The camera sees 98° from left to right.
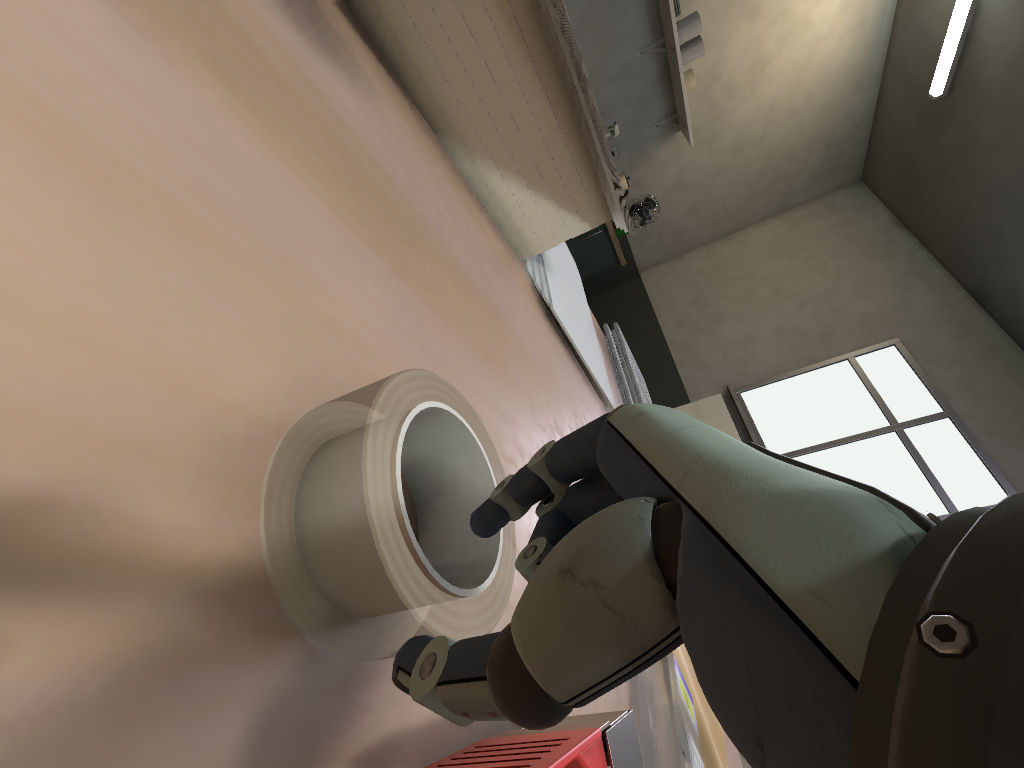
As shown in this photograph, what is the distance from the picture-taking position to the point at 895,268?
3.462 m

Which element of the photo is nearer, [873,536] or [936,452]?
[873,536]

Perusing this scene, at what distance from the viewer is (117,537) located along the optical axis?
11.7 centimetres

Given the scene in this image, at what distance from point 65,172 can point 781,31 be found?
4.030 meters

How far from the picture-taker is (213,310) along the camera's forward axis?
167 millimetres

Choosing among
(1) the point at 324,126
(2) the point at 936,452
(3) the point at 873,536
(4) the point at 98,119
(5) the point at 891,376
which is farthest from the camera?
(5) the point at 891,376

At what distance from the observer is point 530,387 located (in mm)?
510

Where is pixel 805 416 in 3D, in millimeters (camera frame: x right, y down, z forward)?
(2153, 238, 3263)

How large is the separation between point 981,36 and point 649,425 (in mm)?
3855

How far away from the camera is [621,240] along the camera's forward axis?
4.167m

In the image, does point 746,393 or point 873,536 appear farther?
point 746,393

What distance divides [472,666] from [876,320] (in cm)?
430.4

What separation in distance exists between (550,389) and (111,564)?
19.78 inches

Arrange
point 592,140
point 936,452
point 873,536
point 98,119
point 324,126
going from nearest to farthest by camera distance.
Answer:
1. point 873,536
2. point 98,119
3. point 324,126
4. point 592,140
5. point 936,452

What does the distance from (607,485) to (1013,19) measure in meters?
3.679

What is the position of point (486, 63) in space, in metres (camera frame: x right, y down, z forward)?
(-0.026, -0.326, 0.453)

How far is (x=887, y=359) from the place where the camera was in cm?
319.4

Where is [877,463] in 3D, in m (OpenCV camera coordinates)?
(2.419, 0.526, 2.944)

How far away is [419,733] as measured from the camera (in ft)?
0.614

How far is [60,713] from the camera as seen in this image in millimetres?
97

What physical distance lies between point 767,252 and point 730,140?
1.076m

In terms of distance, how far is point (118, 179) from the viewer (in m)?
0.151

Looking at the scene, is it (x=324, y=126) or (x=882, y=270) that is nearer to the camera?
(x=324, y=126)
